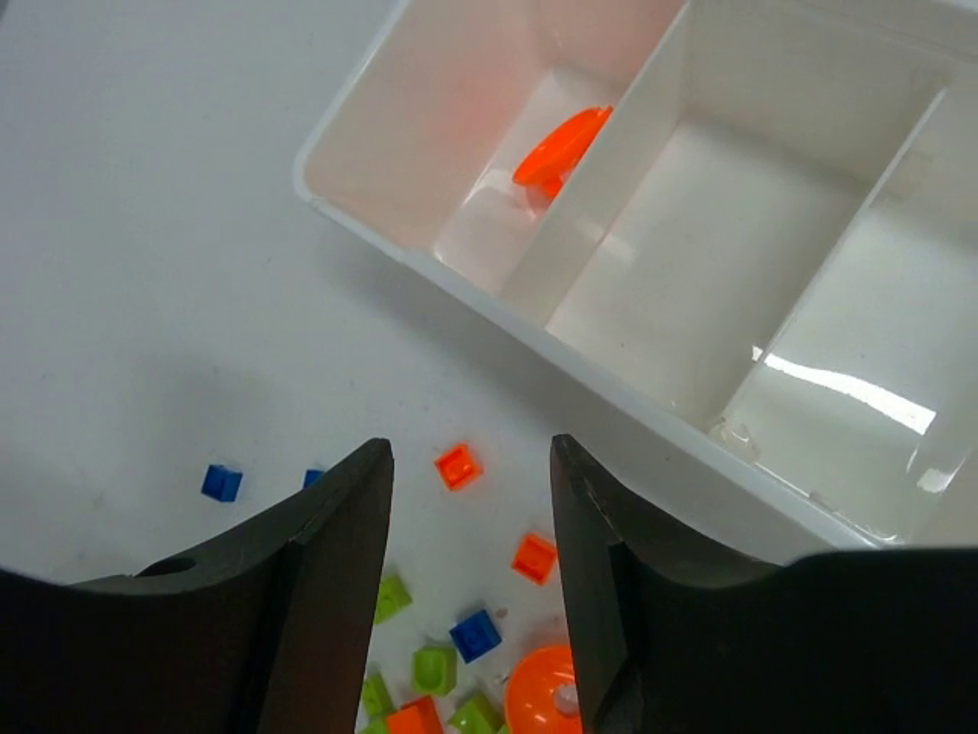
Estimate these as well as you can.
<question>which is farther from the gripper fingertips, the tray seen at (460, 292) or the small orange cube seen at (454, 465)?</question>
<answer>the small orange cube</answer>
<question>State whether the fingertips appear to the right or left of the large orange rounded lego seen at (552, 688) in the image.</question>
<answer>left</answer>
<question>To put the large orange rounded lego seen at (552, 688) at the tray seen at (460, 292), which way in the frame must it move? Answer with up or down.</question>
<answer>up</answer>
